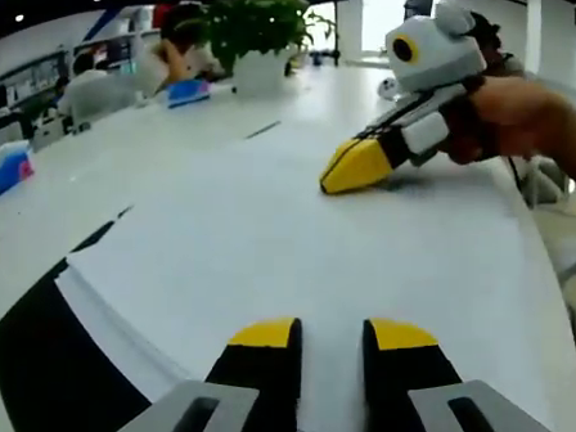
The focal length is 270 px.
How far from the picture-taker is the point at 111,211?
0.231 m

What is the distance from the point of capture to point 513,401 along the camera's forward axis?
0.219ft

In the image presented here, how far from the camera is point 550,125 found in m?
0.143

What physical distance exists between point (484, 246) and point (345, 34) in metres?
5.434

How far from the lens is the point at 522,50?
2.882m

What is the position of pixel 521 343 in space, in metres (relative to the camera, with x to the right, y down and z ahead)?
(0.117, 0.069, 0.090)

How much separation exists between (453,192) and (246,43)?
588 millimetres

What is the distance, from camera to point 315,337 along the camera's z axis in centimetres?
11.7

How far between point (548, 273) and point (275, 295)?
7.36 inches

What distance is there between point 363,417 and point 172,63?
4.359 ft

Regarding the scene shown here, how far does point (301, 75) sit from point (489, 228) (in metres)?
1.163

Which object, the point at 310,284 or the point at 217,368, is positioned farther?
the point at 310,284

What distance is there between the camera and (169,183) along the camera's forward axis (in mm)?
266

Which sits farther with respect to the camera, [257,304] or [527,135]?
[527,135]

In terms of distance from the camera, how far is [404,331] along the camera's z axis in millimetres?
92

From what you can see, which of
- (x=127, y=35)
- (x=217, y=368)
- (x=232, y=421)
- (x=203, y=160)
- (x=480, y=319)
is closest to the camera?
(x=232, y=421)

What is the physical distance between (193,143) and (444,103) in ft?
1.091

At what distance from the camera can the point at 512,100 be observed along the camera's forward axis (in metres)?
0.146

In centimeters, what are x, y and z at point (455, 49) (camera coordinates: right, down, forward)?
(12.6, -13.1, 15.2)

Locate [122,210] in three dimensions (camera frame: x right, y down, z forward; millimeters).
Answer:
(-161, -4, 229)

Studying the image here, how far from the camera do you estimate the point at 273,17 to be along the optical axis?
0.515 meters

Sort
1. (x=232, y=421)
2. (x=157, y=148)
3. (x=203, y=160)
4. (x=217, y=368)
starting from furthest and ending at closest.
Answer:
(x=157, y=148), (x=203, y=160), (x=217, y=368), (x=232, y=421)
